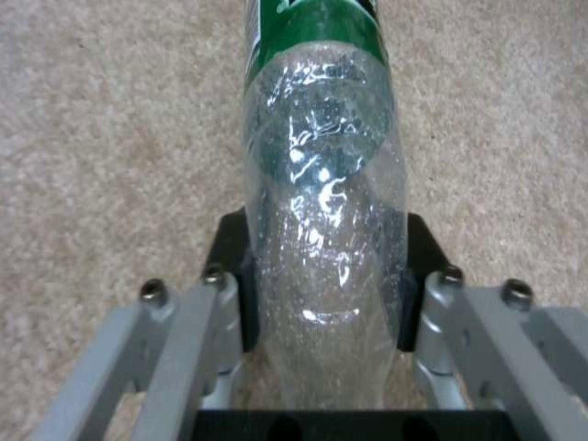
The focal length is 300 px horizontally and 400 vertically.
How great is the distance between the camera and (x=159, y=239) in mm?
157

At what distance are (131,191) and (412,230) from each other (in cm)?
14.5

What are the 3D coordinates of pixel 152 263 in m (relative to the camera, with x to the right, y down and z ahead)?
(-0.074, 0.017, 0.153)

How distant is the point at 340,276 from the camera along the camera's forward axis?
85 millimetres

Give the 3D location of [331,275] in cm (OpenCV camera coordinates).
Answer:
(1.0, 1.2, 8.4)

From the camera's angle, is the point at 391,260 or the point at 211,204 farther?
the point at 211,204

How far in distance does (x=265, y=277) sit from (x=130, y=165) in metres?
0.121

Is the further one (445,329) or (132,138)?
(132,138)

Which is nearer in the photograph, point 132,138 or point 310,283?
point 310,283

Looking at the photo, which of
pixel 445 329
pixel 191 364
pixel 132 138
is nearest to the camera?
pixel 191 364

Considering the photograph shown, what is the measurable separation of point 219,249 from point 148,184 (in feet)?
0.303

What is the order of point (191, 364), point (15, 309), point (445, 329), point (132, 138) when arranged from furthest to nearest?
point (132, 138) → point (15, 309) → point (445, 329) → point (191, 364)

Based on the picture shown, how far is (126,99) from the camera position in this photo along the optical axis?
179 mm

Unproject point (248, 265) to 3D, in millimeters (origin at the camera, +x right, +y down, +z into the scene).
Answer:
(-14, 11, 92)

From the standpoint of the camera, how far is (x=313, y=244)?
86mm

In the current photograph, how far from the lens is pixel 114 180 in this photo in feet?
0.537

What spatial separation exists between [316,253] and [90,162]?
0.147 m

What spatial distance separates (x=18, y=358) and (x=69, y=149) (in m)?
0.083

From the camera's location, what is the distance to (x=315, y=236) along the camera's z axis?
3.38 inches

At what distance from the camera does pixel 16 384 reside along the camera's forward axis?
0.125m

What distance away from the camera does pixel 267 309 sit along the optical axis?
0.298 ft

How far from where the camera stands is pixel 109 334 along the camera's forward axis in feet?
0.228

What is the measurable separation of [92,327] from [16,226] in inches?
2.21
